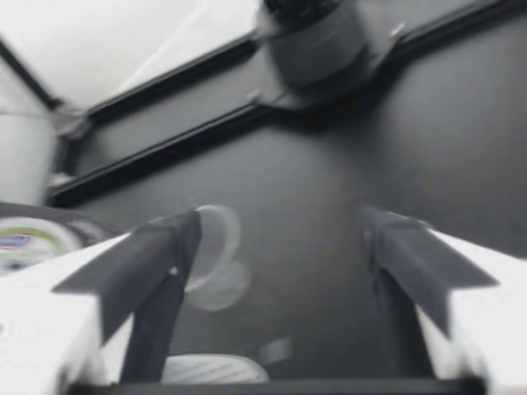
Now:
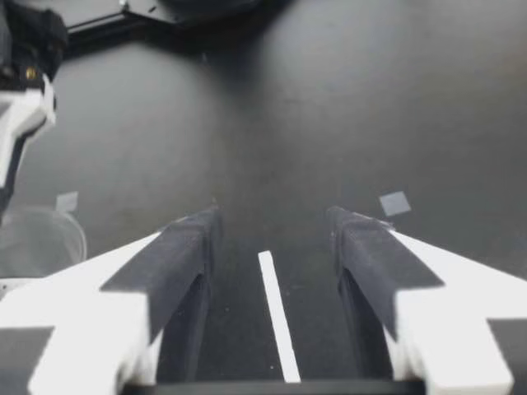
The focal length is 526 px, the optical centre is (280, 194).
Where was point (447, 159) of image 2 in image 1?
out of view
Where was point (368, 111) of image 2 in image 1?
[491, 173]
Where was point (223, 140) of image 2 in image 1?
[356, 213]
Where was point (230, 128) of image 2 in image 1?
[361, 202]
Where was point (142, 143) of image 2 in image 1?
[285, 222]
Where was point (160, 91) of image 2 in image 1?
[294, 172]
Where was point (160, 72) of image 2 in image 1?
[292, 154]
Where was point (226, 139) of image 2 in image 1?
[358, 212]
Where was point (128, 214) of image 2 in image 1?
[281, 289]
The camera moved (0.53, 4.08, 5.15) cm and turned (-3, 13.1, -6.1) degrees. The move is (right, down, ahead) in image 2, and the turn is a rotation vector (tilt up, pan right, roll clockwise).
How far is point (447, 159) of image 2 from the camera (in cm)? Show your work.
In image 1: out of view, so can't triangulate
Depth ≈ 40.4 cm
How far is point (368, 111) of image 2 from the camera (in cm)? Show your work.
In image 1: (491, 173)
Lens distortion: small
Corrected for the turn = (491, 173) rotated by (3, -13.1, 6.1) degrees = (364, 162)
Disparity in y = 162 - 111 = 51 px
Pixels from centre = 162 - 194 = -32 px
Depth = (focal length · move down - pixels from centre · move ahead) / disparity = (526 · 4.08 - (-32) · 5.15) / 51 = (2146.08 - (-164.8)) / 51 = 2310.88 / 51 = 45.3 cm
